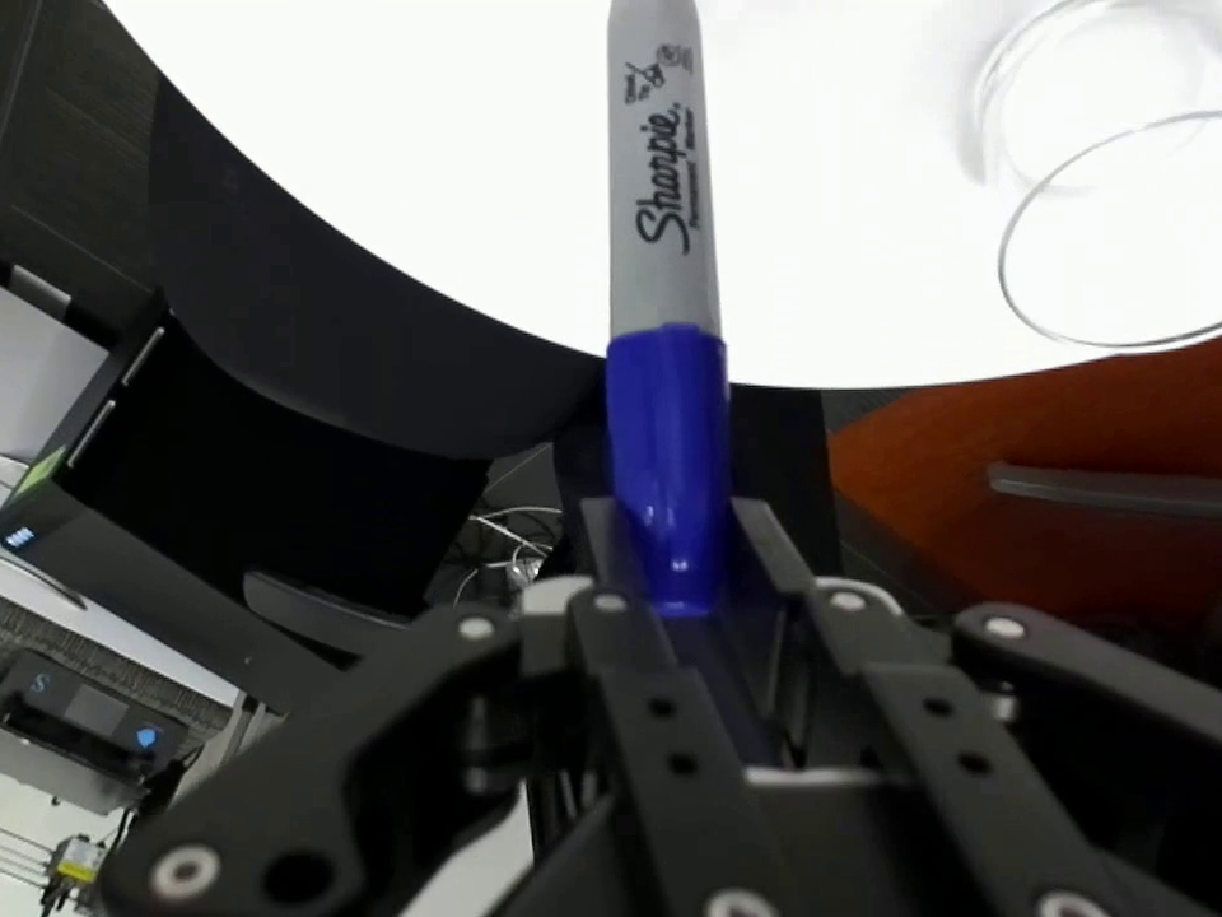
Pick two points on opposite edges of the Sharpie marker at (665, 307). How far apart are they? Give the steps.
True span: about 2.0 cm
Edges: (611, 309), (716, 306)
Apparent span = sqrt((716 - 611)^2 + (309 - 306)^2) = 105 px
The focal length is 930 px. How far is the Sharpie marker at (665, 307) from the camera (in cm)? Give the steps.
Distance from the camera = focal length * true span / apparent span = 930 * 2.0 / 105 = 17.7 cm
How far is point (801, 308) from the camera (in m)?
0.416
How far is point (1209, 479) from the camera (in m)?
1.336
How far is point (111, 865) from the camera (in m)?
0.081
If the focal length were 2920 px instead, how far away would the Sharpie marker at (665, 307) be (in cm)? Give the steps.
Distance from the camera = focal length * true span / apparent span = 2920 * 2.0 / 105 = 55.6 cm
